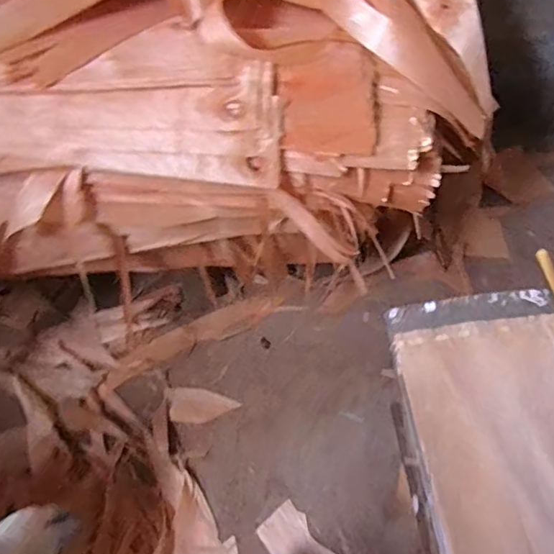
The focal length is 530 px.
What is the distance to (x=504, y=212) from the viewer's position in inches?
71.02

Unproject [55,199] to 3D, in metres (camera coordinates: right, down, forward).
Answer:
(-0.455, -0.160, 1.085)

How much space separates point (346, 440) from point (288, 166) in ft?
2.512

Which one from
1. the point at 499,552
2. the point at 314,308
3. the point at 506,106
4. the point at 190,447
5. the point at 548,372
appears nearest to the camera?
the point at 499,552

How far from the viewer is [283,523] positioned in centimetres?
130.6

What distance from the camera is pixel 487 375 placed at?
66.7 cm

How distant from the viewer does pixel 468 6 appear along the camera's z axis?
116.3 cm

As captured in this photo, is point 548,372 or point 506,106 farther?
point 506,106

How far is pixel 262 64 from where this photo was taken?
1089 mm

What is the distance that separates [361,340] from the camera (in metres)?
1.529

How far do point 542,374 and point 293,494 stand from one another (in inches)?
33.74

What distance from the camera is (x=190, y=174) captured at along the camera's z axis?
105.0 centimetres

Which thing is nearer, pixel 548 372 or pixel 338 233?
pixel 548 372

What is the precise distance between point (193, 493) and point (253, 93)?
0.970 meters

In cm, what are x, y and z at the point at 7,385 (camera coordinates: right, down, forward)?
(-74.7, 29.9, 149.2)

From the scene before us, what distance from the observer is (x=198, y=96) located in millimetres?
1074

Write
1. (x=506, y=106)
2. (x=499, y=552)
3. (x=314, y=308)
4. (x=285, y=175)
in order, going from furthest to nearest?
(x=506, y=106), (x=314, y=308), (x=285, y=175), (x=499, y=552)

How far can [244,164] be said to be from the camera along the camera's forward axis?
1054 mm

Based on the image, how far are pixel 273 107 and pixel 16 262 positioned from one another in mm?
684

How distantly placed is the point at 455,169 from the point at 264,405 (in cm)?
80.6

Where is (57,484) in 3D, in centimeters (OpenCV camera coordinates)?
(-53.3, 50.3, 131.2)

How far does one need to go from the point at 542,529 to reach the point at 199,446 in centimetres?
98.0

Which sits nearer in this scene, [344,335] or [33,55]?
[33,55]
